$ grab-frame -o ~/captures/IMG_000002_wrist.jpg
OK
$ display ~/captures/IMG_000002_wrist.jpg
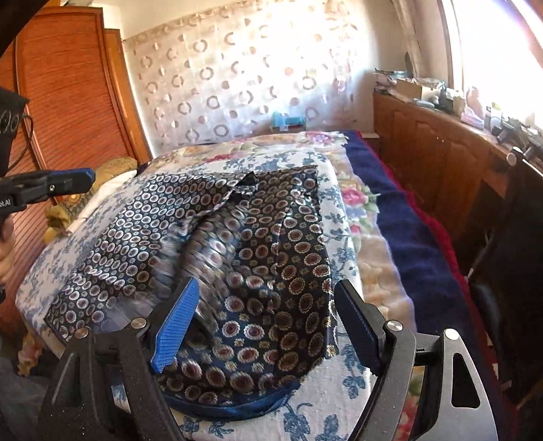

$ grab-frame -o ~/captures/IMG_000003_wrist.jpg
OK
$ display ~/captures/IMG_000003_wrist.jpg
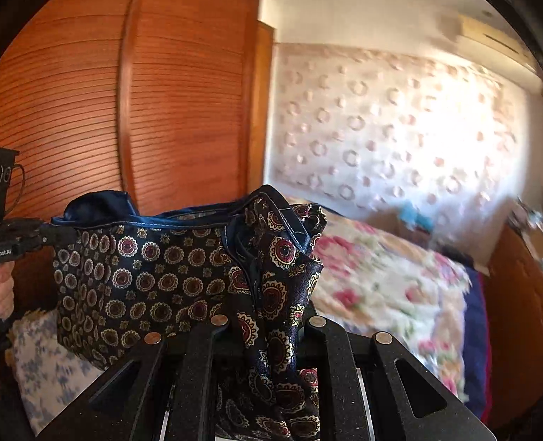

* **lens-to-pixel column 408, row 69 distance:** 44.4 in
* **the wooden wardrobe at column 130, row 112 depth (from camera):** 24.0 in
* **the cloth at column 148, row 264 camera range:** 5.9 in
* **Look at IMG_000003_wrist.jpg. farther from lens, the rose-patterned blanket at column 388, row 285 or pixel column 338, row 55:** pixel column 338, row 55
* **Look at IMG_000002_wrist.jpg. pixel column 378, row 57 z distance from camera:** 56.2 in
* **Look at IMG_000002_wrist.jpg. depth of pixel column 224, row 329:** 6.0 in
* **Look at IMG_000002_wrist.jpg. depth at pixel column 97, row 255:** 9.2 in
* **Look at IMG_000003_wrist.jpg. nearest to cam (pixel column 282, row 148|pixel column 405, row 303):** pixel column 405, row 303
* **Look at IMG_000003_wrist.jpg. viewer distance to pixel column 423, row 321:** 22.8 in
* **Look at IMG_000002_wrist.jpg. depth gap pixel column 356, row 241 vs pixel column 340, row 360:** 17.2 in
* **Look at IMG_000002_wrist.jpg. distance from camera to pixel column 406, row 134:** 50.5 in
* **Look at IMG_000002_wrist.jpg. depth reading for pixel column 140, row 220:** 11.4 in
